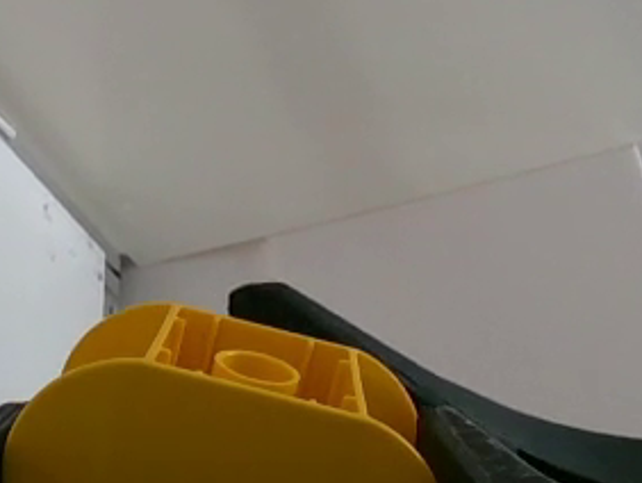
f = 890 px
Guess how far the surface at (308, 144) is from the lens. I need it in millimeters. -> Approx. 833 millimeters
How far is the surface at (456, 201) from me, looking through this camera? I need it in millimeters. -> Approx. 897 millimeters
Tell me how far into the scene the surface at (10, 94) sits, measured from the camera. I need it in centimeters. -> Approx. 74.8 centimeters
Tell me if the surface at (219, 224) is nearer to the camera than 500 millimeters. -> Nope
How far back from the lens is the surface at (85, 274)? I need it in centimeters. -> Approx. 81.8 centimeters
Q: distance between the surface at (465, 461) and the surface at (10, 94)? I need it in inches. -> Approx. 27.9 inches
